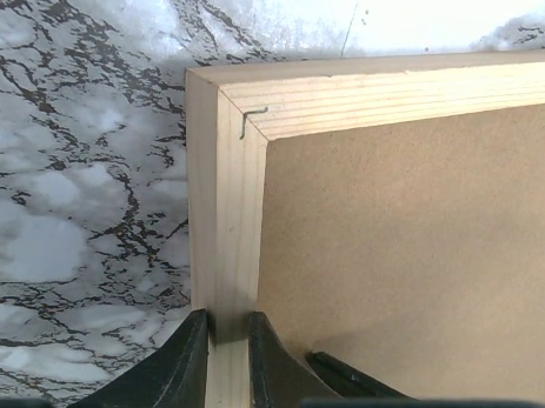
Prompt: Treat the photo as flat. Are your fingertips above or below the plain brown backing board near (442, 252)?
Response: below

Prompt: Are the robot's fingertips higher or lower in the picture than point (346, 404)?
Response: higher

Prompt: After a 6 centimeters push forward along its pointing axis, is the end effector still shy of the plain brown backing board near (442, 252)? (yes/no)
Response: no

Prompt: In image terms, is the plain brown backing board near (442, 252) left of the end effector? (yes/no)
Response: no

